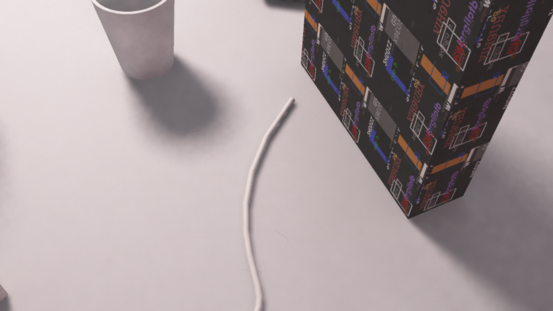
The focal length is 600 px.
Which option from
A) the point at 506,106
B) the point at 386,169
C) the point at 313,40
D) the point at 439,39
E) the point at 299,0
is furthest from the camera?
the point at 299,0

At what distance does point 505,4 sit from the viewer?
1.097ft

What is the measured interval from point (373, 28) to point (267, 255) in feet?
0.644

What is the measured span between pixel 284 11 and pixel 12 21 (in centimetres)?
29.4

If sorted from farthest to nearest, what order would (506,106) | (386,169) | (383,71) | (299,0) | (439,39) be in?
(299,0)
(386,169)
(383,71)
(506,106)
(439,39)

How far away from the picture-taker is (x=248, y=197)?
0.513 metres

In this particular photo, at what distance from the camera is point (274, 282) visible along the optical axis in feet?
1.551

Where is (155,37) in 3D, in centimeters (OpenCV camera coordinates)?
(-11.1, -10.9, 55.5)

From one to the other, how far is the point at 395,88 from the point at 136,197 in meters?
0.236

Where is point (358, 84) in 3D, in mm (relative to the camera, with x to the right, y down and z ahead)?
(70, -60, 510)

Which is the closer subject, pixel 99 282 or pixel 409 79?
pixel 409 79

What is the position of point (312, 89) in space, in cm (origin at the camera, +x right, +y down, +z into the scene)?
(3.6, -6.5, 59.8)

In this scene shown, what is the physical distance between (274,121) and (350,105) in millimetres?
75

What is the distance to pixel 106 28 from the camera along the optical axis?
1.800 ft

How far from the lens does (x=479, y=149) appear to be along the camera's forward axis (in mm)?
466

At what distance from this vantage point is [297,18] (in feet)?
2.170

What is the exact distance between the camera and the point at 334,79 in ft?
1.810

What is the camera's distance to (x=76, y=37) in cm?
63.5

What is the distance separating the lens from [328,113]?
22.82 inches

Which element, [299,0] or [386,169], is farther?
[299,0]

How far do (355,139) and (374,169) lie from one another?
34 mm

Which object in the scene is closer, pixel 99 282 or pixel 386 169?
pixel 99 282

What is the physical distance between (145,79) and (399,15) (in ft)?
0.932
